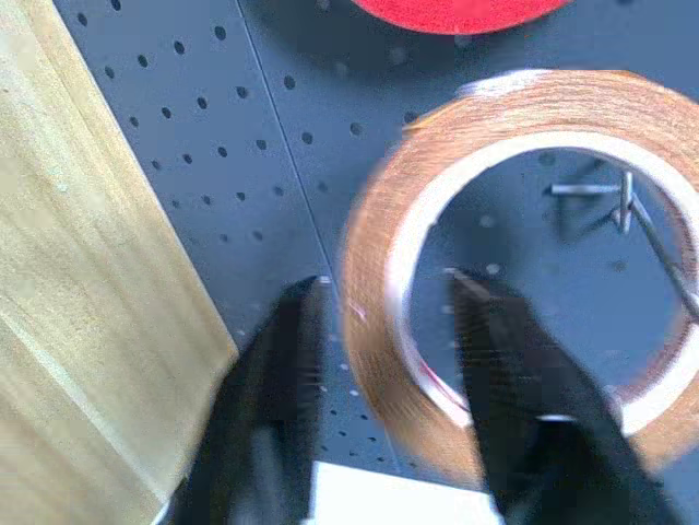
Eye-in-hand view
How much distance separates the camera from the spot at (x=111, y=499)? Use mm. A rough figure will do. Leave out the unit. 238
Is it the spot at (x=26, y=88) or the spot at (x=355, y=66) that's closer to the camera? spot at (x=355, y=66)
Camera-to-spot at (x=345, y=133) range? Use mm. A rough figure will do. Leave out the unit. 198
How far from the camera would you say the spot at (x=221, y=97) is? Use mm. A rough figure will do. Leave out the unit. 210
What distance separates the spot at (x=34, y=109) from the camera? Use mm. A rough figure will do. Leave out the unit. 207
What's the camera depth reading for the spot at (x=95, y=105)? Use mm. A rough figure will do. Leave out the unit. 235
Find the distance between the spot at (x=26, y=88) and the spot at (x=355, y=66). Use mm. A rough figure will do. Leave out the unit. 159
I'd like to know the distance between the spot at (x=111, y=499) and the spot at (x=345, y=133). Use mm. A rough figure will do. Leave out the unit. 236
